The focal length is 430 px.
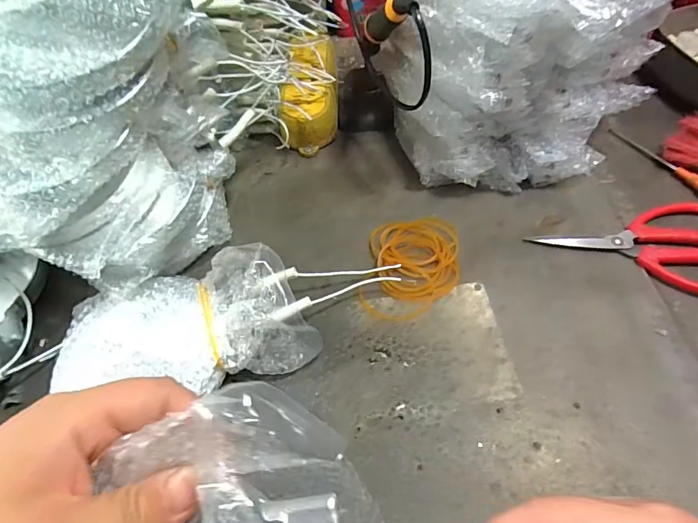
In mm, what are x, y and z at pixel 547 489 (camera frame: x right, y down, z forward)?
(114, 130, 245)

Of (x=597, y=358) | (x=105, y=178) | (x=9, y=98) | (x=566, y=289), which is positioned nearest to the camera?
(x=9, y=98)

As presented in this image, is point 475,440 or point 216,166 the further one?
point 216,166

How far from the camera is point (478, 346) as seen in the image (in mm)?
293

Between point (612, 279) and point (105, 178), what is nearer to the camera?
point (105, 178)

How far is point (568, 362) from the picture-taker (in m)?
0.288

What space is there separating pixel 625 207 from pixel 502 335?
179 millimetres

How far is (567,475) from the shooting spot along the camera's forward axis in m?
0.247

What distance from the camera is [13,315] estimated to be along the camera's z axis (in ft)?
1.043

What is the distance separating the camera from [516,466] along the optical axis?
251 millimetres

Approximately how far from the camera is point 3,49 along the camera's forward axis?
234 millimetres

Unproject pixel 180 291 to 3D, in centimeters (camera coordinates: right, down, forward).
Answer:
(-12.3, 2.2, 31.7)

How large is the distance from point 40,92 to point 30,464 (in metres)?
0.181

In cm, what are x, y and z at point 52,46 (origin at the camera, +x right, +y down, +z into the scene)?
(-16.0, -11.7, 23.6)

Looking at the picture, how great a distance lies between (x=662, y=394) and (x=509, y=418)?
0.326 ft

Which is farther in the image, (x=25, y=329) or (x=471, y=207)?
(x=471, y=207)

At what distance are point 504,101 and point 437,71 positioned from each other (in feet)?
0.191

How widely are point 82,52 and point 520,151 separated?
321 millimetres

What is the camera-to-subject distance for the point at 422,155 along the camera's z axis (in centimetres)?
38.0

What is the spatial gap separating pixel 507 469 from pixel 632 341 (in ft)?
0.420

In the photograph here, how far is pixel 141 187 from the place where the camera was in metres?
0.298

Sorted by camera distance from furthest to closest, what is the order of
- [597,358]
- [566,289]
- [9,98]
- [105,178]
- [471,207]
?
1. [471,207]
2. [566,289]
3. [597,358]
4. [105,178]
5. [9,98]

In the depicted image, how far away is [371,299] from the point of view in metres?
0.324
